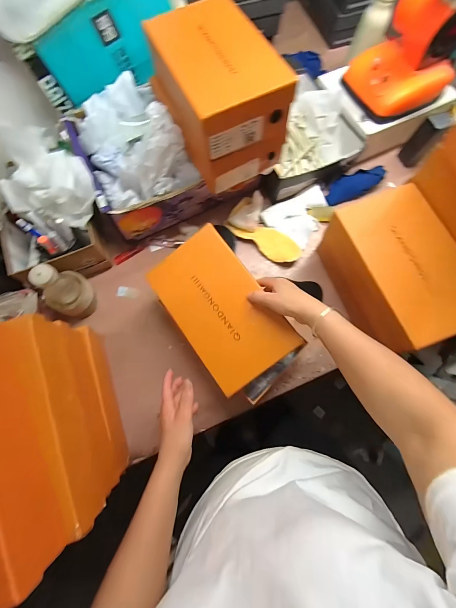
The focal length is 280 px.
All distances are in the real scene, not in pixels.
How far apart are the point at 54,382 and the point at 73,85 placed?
2.166ft

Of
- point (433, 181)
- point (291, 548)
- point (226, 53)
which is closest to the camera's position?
point (291, 548)

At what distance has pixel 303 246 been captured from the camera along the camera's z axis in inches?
28.30

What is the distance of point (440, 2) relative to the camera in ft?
1.803

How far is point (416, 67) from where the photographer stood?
0.634 metres

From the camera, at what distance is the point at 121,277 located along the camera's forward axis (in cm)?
69.5

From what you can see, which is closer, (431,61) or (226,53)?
(226,53)

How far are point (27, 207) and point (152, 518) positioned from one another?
609mm

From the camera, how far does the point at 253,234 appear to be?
0.717 m

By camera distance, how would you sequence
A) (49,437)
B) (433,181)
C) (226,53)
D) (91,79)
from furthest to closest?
(91,79), (433,181), (226,53), (49,437)

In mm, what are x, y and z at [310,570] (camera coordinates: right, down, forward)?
(59, 193, 217)

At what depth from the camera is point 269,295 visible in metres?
0.475

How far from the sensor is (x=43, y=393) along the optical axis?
14.36 inches

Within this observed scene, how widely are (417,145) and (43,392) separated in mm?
991

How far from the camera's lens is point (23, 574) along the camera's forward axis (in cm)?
24.9

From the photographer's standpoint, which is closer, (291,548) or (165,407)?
(291,548)

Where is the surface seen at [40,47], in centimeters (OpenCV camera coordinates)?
(-38.4, -52.6, 53.7)

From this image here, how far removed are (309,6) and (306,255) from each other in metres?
0.975

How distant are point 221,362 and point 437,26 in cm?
80.8

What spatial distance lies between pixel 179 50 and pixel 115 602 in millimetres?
798

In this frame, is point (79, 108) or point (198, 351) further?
point (79, 108)

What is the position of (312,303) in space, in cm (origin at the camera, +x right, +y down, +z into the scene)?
(13.1, -0.3, 44.6)

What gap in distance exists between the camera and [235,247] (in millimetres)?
712
